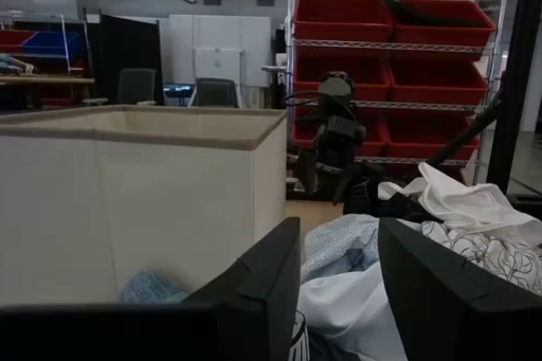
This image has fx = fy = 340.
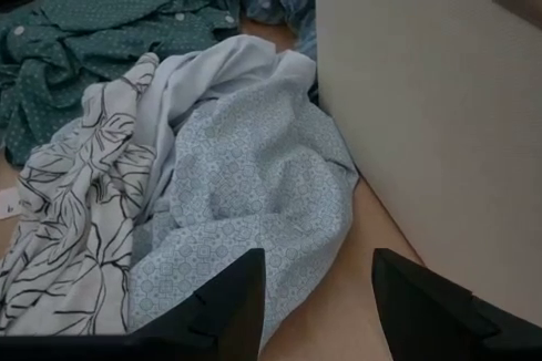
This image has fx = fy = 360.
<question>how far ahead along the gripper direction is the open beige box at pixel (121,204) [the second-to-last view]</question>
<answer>about 17.8 cm</answer>
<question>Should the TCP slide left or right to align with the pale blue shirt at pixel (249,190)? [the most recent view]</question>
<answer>left</answer>
